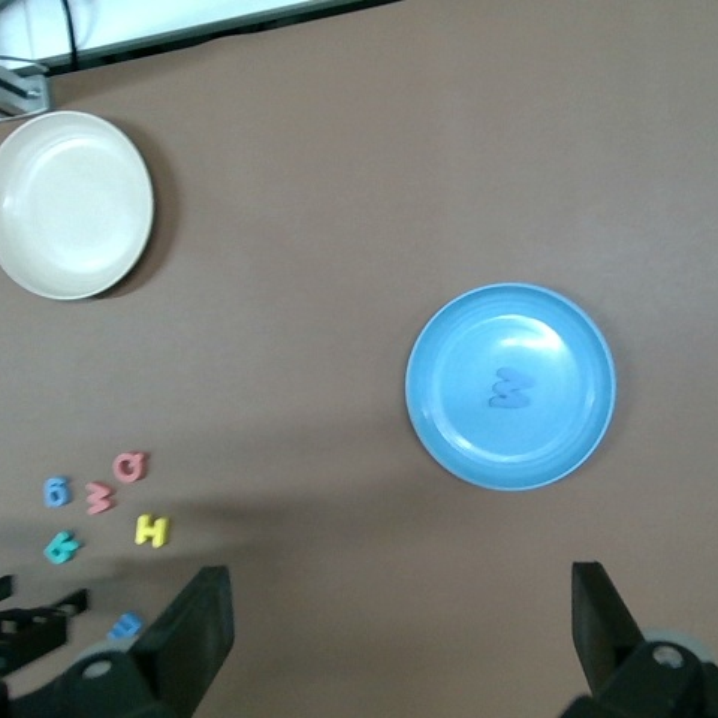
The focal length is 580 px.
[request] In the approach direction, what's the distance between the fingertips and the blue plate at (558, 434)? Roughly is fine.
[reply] 15 in
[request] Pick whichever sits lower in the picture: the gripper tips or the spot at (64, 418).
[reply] The gripper tips
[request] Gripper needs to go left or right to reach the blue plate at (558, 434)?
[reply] Right
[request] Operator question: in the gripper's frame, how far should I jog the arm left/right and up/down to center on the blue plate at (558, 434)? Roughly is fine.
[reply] Right: 5 in, then down: 2 in
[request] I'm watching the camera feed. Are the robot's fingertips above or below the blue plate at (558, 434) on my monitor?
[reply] Below
